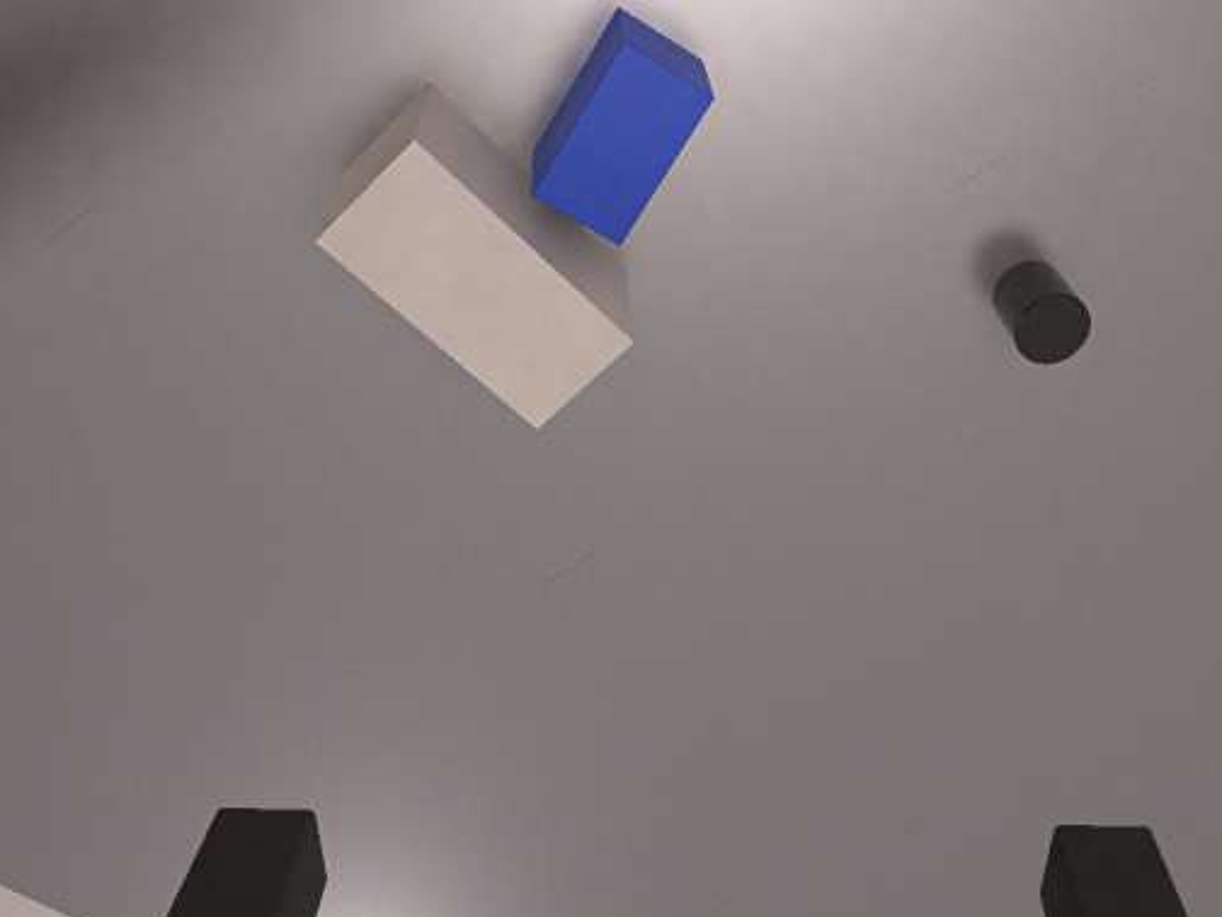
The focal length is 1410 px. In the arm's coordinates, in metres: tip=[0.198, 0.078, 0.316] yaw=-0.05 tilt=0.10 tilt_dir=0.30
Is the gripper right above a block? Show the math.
Block: pixel (619, 127)
Going straight down, the gripper lands at: (606, 95)
Error right in the image ≈ 0.003 m
Error up in the image ≈ -0.009 m
Image right, in the arm's axes = (cos(yaw), sin(yaw)) = (cos(-0.05), sin(-0.05)) = (0.999, -0.050)
Image up, in the arm's axes = (-sin(yaw), cos(yaw)) = (0.050, 0.999)
Move = error right * image right + error up * image up = 0.003 * (0.999, -0.050) + (-0.009) * (0.050, 0.999) = (0.003, -0.009) m
Target = tip + move = (0.198, 0.078) + (0.003, -0.009) = (0.201, 0.069) m
Length of the move = sqrt(0.003^2 + (-0.009)^2) = 0.009 m
Lined up (within 0.02 m)? 0.009 < 0.02, so yes
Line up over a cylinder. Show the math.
Cylinder: pixel (1041, 311)
Going straight down, the gripper lands at: (606, 95)
Error right in the image ≈ 0.130 m
Error up in the image ≈ -0.069 m
Image right, in the arm's axes = (cos(yaw), sin(yaw)) = (cos(-0.05), sin(-0.05)) = (0.999, -0.050)
Image up, in the arm's axes = (-sin(yaw), cos(yaw)) = (0.050, 0.999)
Move = error right * image right + error up * image up = 0.130 * (0.999, -0.050) + (-0.069) * (0.050, 0.999) = (0.126, -0.075) m
Target = tip + move = (0.198, 0.078) + (0.126, -0.075) = (0.324, 0.003) m
Length of the move = sqrt(0.126^2 + (-0.075)^2) = 0.147 m
Lined up before the move (within 0.02 m)? 0.147 >= 0.02, so no
